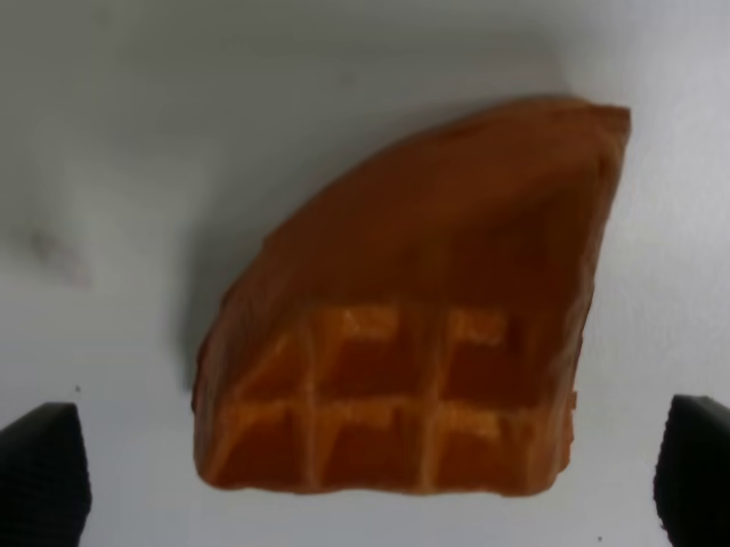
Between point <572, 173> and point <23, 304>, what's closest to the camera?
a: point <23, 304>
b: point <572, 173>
b: point <572, 173>

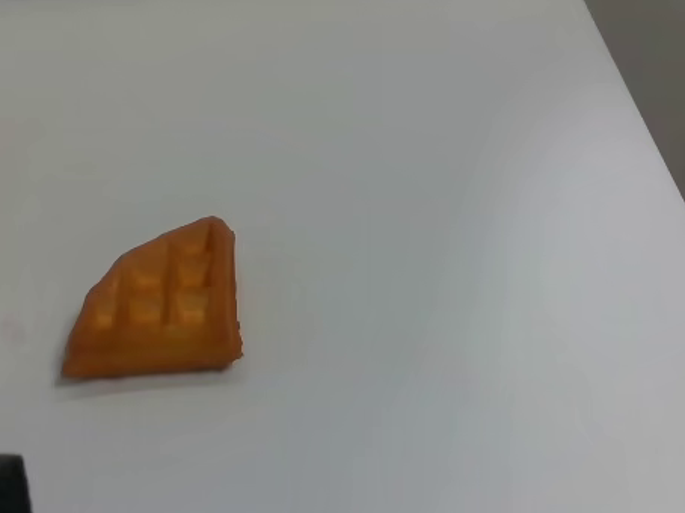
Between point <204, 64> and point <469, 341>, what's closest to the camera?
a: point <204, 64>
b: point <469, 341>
b: point <469, 341>

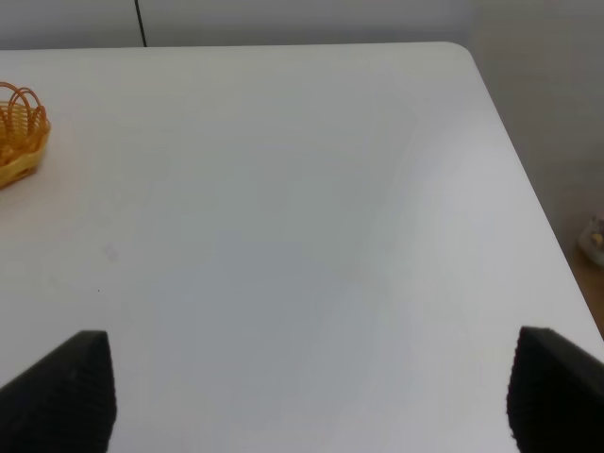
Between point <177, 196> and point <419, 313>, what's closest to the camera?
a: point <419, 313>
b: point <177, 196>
a: point <419, 313>

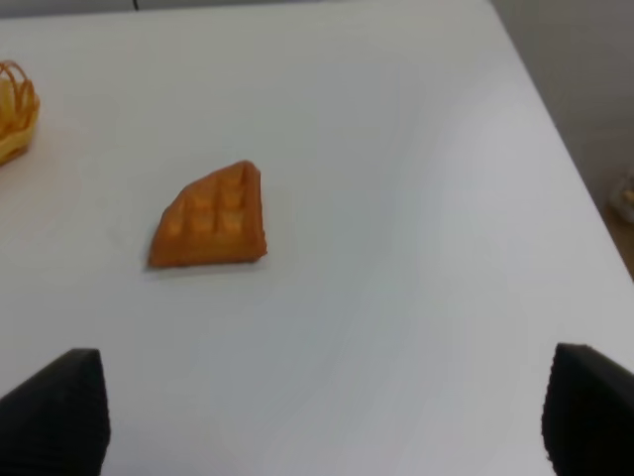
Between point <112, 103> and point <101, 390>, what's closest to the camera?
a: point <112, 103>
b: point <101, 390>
b: point <101, 390>

